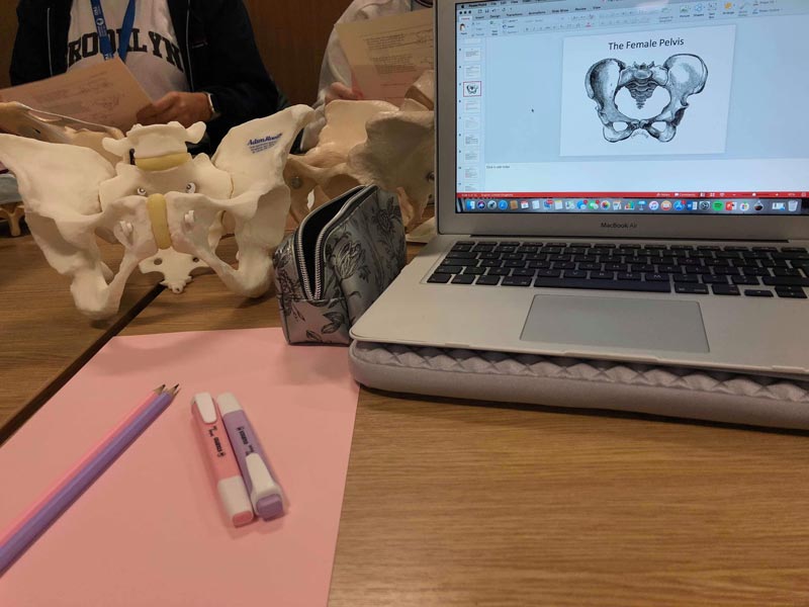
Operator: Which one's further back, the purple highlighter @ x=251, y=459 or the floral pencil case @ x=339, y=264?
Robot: the floral pencil case
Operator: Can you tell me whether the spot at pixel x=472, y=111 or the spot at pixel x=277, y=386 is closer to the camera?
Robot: the spot at pixel x=277, y=386
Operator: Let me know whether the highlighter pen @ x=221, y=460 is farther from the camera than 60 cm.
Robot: nope
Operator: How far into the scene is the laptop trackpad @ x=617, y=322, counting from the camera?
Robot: about 47.3 cm
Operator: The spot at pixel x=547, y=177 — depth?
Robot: about 60.6 cm
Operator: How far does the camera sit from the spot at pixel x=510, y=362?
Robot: about 45.4 cm
